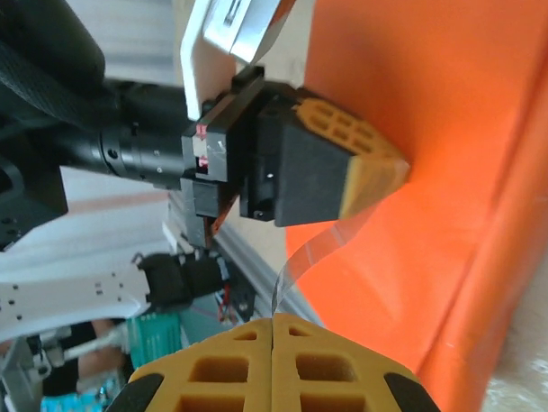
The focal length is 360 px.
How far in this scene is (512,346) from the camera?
0.22 m

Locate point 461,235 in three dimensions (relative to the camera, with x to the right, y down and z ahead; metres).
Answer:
(0.085, 0.013, 0.160)

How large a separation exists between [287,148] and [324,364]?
0.345ft

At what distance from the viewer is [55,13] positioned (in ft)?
0.45

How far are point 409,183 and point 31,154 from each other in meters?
0.20

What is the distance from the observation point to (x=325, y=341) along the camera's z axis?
0.08m

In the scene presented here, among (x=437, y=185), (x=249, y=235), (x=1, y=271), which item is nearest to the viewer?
(x=437, y=185)

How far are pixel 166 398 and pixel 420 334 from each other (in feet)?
0.54

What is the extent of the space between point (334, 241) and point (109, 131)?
0.482 feet

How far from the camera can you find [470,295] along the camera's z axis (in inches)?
6.43

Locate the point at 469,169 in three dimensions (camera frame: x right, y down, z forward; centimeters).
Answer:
(8.3, -1.6, 15.0)

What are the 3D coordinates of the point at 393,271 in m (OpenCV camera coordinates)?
(0.067, 0.037, 0.197)

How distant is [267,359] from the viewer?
0.07 meters

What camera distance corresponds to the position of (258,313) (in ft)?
1.72

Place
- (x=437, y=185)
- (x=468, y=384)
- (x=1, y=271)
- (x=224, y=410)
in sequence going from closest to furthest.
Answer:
(x=224, y=410)
(x=437, y=185)
(x=468, y=384)
(x=1, y=271)

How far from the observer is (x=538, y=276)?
201 mm

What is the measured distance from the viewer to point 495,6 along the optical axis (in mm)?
127

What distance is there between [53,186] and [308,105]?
0.492ft

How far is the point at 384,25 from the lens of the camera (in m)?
0.17

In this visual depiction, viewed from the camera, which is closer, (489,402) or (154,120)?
(154,120)

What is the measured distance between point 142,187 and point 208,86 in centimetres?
70.1

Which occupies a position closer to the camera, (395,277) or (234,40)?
(234,40)

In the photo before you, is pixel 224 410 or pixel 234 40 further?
pixel 234 40
